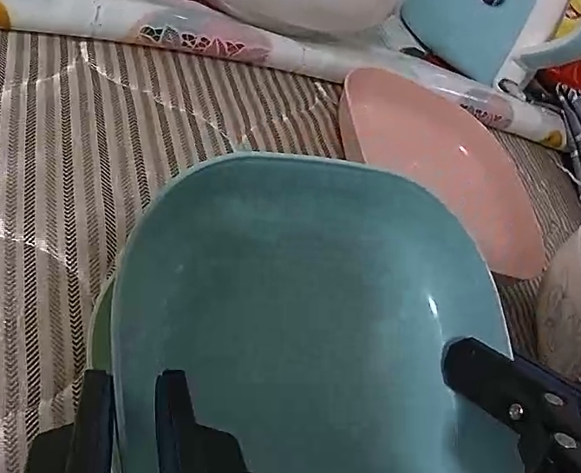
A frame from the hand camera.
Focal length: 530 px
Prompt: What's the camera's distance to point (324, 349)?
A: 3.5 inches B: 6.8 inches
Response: B

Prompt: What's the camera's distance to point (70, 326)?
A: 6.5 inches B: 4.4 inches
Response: A

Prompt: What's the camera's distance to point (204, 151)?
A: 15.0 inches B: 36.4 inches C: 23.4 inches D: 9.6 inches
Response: D

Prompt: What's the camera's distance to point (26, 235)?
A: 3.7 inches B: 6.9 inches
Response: B

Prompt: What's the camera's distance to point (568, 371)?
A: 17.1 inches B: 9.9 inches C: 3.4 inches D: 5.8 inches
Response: B

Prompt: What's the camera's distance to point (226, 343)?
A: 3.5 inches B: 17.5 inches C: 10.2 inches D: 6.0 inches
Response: D

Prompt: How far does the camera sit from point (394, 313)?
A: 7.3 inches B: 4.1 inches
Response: A

